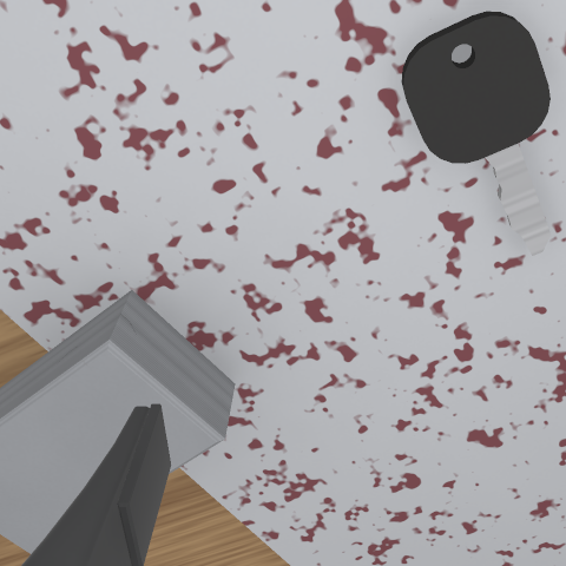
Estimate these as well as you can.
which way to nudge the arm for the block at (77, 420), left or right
left

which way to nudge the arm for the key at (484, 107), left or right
right

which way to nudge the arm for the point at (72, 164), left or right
left

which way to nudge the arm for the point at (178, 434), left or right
left

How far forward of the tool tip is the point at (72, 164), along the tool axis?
3 cm

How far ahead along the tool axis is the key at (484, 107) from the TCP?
3 cm

